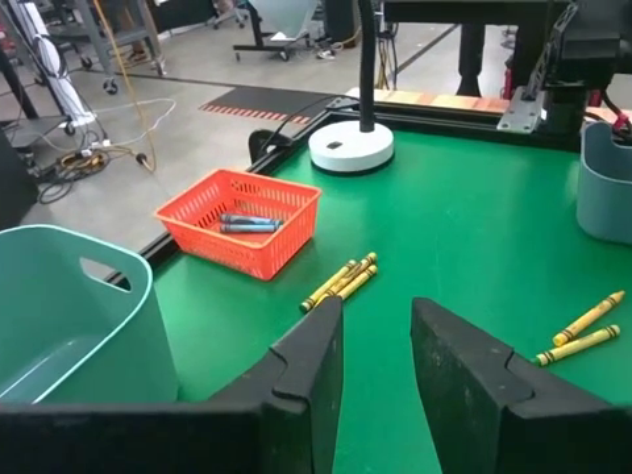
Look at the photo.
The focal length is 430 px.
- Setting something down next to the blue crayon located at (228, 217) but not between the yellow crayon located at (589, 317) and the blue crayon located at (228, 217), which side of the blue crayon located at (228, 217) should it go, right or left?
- Left
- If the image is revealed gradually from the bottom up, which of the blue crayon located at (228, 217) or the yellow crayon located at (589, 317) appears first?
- The yellow crayon
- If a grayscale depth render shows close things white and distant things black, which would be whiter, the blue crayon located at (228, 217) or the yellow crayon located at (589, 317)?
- The yellow crayon
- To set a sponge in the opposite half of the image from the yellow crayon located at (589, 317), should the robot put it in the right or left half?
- Left
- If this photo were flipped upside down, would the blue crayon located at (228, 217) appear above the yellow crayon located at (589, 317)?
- No
